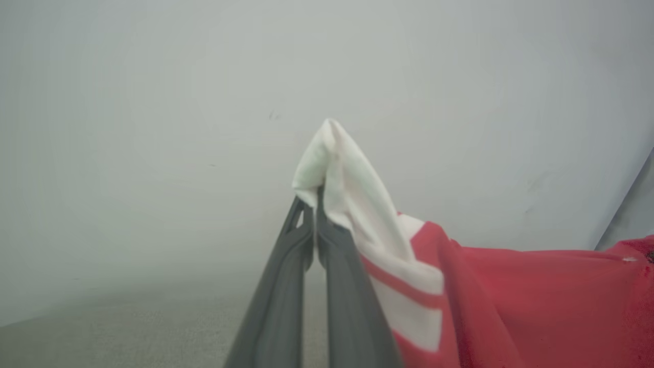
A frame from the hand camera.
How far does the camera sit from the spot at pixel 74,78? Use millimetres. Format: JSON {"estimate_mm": 369}
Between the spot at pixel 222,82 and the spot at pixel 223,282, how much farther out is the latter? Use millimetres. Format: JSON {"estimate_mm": 121}
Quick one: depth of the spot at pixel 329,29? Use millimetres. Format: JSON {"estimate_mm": 421}
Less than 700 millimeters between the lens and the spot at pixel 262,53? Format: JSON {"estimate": true}
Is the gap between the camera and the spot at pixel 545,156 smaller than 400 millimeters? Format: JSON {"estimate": false}
